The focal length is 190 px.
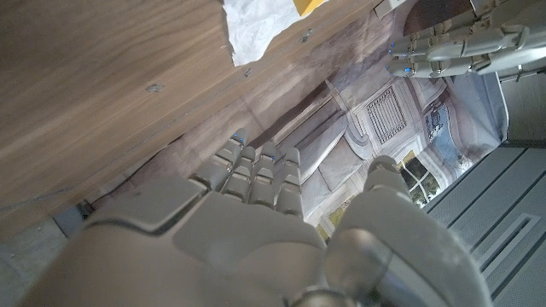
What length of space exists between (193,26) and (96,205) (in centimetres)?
72.1

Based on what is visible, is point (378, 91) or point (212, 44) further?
point (378, 91)

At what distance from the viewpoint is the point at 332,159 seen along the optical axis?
788 millimetres

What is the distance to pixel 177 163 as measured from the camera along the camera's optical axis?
2.177 ft

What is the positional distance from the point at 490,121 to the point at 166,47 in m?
1.382

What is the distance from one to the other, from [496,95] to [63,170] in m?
1.456

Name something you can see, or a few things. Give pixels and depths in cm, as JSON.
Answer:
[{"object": "tissue paper", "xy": [256, 29], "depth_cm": 23.5}]

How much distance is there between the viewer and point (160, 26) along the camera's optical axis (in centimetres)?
13.5

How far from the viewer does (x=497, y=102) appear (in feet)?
2.866

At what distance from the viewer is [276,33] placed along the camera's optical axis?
30.4cm

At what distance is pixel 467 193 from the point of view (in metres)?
1.776

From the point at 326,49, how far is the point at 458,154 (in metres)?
0.811

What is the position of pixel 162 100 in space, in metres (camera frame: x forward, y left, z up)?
(0.263, 0.159, 0.077)

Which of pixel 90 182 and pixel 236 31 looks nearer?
pixel 236 31

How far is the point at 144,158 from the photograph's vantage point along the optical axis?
0.612m

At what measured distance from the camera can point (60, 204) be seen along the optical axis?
450mm

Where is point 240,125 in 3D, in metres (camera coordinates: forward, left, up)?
(0.696, 0.135, 0.117)

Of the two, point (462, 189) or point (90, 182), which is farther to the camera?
point (462, 189)
